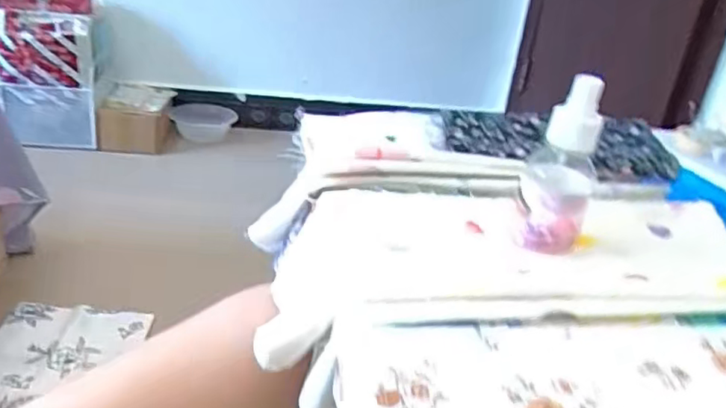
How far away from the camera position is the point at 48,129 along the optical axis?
1.704 meters

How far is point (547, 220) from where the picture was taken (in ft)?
1.268

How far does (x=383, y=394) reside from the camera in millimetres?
271

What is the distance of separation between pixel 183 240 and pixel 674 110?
1169mm

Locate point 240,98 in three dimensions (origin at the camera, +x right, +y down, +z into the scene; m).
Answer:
(-0.423, -0.366, 2.069)

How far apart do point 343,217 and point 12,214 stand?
93.4 cm

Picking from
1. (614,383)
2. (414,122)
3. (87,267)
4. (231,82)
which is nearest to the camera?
(614,383)

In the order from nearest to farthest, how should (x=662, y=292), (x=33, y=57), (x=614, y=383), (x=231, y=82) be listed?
1. (x=614, y=383)
2. (x=662, y=292)
3. (x=33, y=57)
4. (x=231, y=82)

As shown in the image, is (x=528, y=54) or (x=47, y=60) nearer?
(x=47, y=60)

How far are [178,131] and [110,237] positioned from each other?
0.567 meters

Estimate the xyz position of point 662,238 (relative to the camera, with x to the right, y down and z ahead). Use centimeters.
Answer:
(22.3, 2.6, 44.6)

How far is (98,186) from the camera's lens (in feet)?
5.901

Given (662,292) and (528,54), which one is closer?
(662,292)

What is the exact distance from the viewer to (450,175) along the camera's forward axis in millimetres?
466

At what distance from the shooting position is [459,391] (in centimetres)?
27.7

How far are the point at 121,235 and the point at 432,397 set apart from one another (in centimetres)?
136.0

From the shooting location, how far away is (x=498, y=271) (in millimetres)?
376

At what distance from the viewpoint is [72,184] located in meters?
1.775

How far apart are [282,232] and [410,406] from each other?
0.229 metres

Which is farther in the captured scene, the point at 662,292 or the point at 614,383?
the point at 662,292

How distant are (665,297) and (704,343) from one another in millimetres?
41

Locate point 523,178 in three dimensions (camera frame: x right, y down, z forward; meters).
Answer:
(0.105, -0.016, 0.391)

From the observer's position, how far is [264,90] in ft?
6.537
